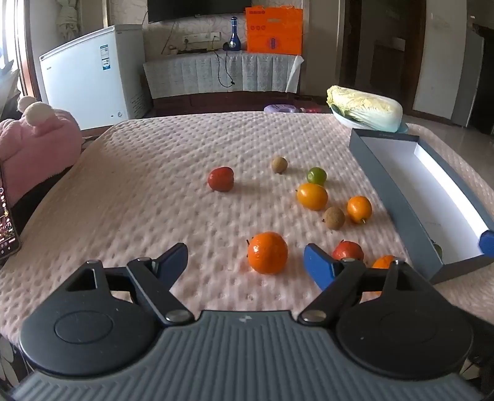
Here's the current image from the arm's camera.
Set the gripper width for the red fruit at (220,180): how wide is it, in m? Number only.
0.034
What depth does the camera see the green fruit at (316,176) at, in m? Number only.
0.307
